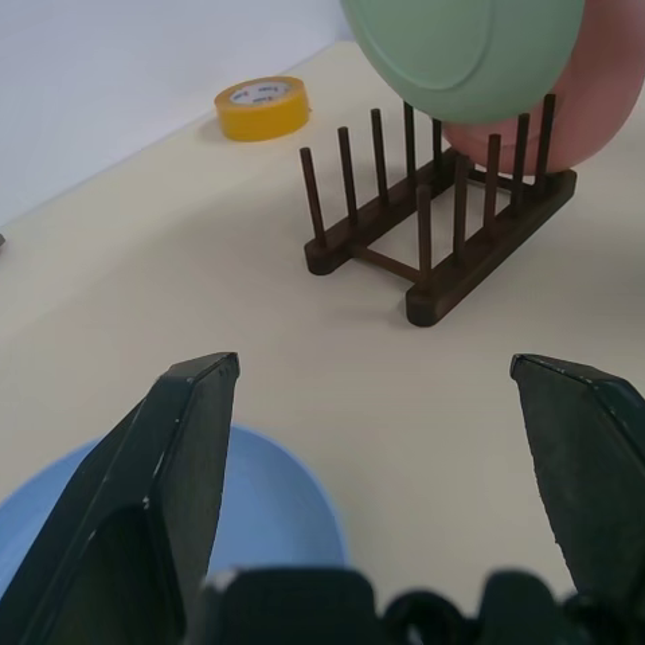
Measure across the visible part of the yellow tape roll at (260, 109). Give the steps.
Real size ≈ 9.9 cm
Endpoints: (219, 118), (306, 100)
Size in the image = √((306 - 219)² + (118 - 100)²) = 89 px
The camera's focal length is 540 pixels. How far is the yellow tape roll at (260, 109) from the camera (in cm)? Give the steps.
Distance from the camera = focal length · real size / size in the image = 540 · 9.9 / 89 = 60.1 cm
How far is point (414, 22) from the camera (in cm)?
31.4
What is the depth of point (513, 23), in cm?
27.2
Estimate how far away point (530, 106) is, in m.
0.32
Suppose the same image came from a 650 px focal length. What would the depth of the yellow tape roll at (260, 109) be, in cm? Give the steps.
Distance from the camera = focal length · real size / size in the image = 650 · 9.9 / 89 = 72.3 cm
